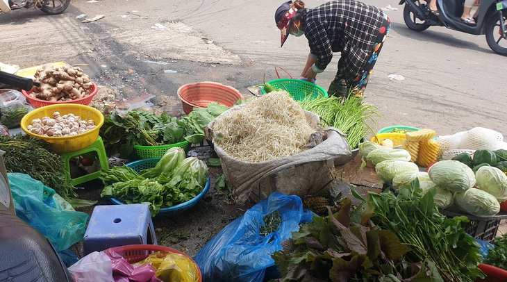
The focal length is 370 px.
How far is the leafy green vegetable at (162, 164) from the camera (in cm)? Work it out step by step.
Endpoints: (145, 177), (182, 149)
True size ≈ 40.9 cm
Size in the image = √((182 - 145)² + (177 - 149)²) = 46 px
Distance = focal length × true size / size in the image = 370 × 40.9 / 46 = 329.0 cm
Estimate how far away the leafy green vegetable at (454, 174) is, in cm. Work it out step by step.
Endpoints: (428, 166), (475, 182)
True size ≈ 34.8 cm
Size in the image = √((475 - 428)² + (182 - 166)²) = 50 px
Distance = focal length × true size / size in the image = 370 × 34.8 / 50 = 257.5 cm
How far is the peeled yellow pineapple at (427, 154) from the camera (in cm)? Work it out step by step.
Endpoints: (426, 140), (426, 166)
True size ≈ 24.5 cm
Size in the image = 166 - 140 = 26 px
Distance = focal length × true size / size in the image = 370 × 24.5 / 26 = 348.7 cm
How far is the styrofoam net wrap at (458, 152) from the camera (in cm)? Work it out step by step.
Endpoints: (442, 155), (474, 152)
True size ≈ 29.7 cm
Size in the image = √((474 - 442)² + (155 - 152)²) = 32 px
Distance = focal length × true size / size in the image = 370 × 29.7 / 32 = 343.4 cm
